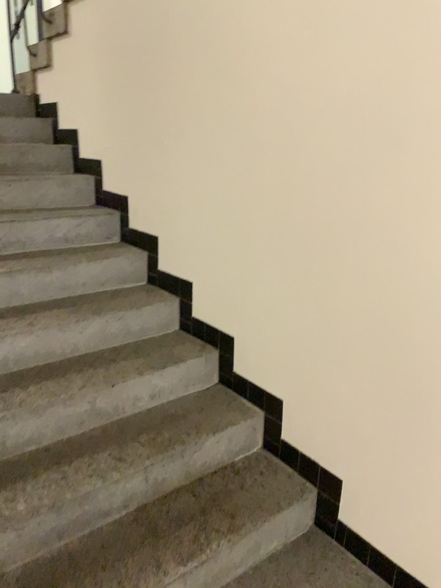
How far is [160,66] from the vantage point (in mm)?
2143

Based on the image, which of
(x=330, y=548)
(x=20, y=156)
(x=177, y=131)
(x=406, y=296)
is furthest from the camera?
(x=20, y=156)

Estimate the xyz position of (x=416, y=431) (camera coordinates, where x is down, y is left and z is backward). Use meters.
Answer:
(0.41, -0.56, -1.40)

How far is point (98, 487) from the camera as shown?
60.6 inches

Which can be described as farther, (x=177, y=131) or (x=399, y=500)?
(x=177, y=131)

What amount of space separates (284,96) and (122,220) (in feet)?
4.33

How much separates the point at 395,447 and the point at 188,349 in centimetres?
97

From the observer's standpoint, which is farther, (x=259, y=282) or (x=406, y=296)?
(x=259, y=282)

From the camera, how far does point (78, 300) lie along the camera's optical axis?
7.38 ft

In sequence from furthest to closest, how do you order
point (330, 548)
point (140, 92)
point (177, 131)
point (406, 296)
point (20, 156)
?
1. point (20, 156)
2. point (140, 92)
3. point (177, 131)
4. point (330, 548)
5. point (406, 296)

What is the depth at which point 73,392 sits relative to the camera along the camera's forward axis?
1.76m

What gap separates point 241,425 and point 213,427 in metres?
0.11

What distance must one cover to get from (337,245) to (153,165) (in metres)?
1.13

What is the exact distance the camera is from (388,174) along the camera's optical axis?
1.35m

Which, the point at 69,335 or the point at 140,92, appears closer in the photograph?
the point at 69,335

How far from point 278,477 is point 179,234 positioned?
1.11 meters

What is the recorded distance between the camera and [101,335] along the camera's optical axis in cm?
208

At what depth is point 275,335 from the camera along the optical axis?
1827 millimetres

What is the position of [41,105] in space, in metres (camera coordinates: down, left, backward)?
(-1.24, 1.22, -3.34)

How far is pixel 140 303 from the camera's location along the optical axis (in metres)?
2.23

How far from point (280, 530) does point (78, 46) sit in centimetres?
267

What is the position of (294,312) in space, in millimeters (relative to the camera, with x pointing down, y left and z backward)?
(88, -264, -1733)

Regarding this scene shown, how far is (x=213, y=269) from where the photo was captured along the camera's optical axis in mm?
2064
